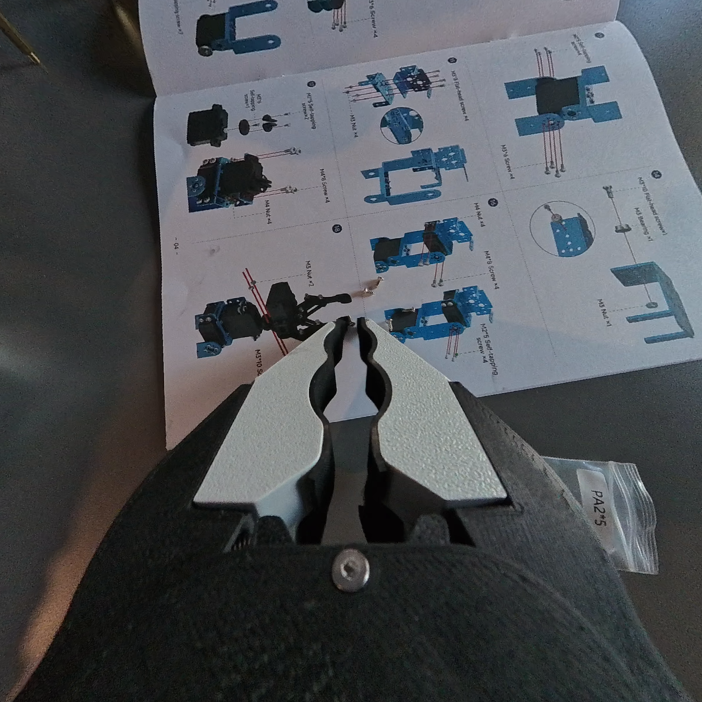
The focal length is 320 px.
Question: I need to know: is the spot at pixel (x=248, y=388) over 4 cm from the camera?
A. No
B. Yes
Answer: B

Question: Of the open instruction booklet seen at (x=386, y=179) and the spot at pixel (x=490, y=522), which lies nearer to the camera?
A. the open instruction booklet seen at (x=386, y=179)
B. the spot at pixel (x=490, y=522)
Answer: B

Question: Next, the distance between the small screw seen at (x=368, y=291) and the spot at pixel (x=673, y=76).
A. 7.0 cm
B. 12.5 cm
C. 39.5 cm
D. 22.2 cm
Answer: D

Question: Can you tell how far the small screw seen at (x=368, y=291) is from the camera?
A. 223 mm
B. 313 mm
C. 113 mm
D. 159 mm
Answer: D

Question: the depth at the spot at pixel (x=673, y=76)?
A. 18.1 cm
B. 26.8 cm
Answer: A

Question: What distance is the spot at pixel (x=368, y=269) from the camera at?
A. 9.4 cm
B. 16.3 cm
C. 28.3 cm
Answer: B

